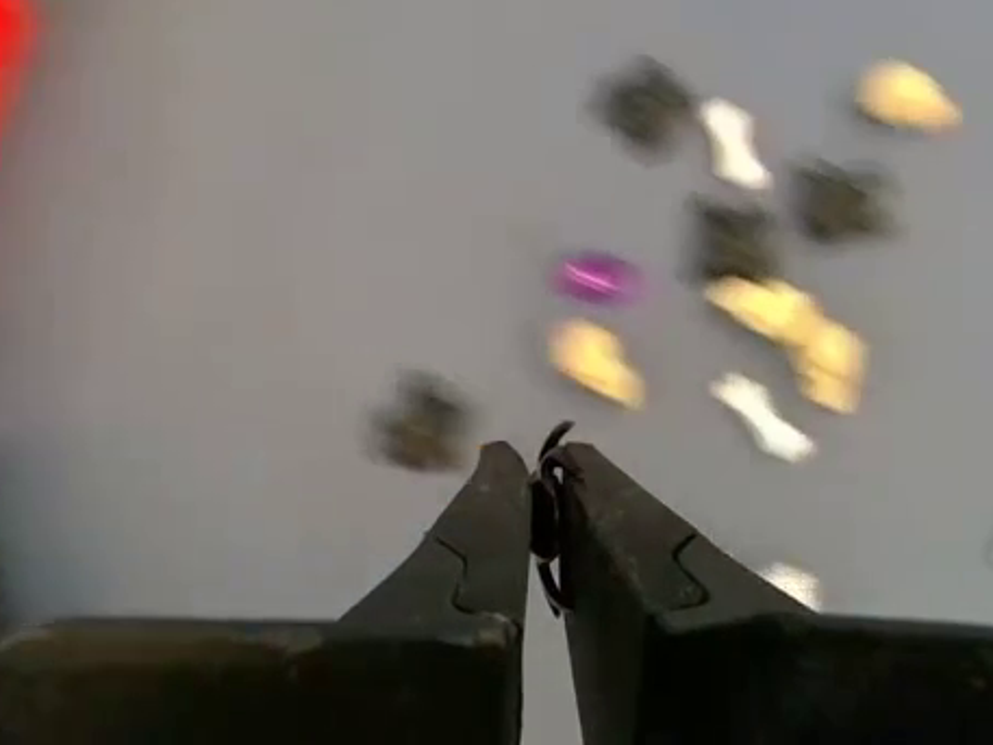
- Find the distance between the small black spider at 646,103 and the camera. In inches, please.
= 8.6
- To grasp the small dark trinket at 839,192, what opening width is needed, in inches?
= 1.0
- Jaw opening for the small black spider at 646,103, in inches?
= 0.9
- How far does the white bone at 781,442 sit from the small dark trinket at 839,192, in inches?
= 3.1
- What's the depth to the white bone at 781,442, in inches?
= 7.8
